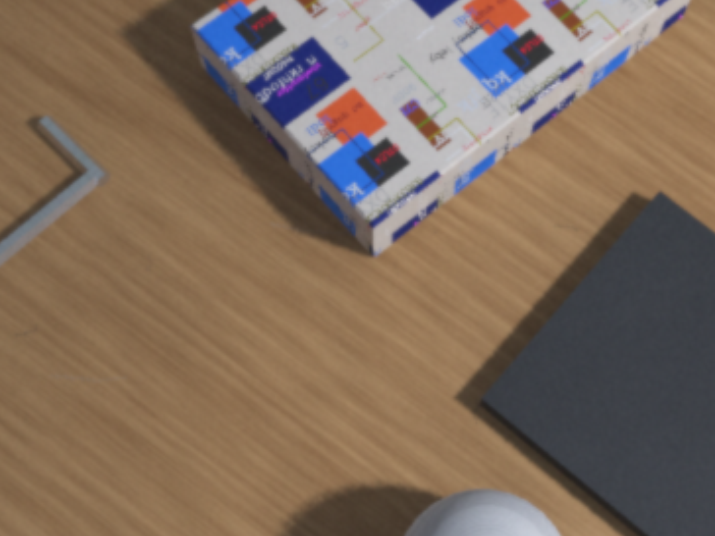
distance the tile at [686, 393] and the box at [442, 24] -> around 122 millimetres
If I'm looking through this camera, how far away is the tile at [686, 393]? -> around 318 millimetres
From the camera, how far is the hex key at [24, 230]? -> around 342 millimetres
Tell me the distance from the viewpoint to the box at [442, 24]. -> around 340 millimetres
Tell me how far into the scene point [256, 535] sits, measured from the camera. -> around 316 millimetres
Please give distance of point [594, 389] from the hex key at [24, 230]. -> around 161 millimetres
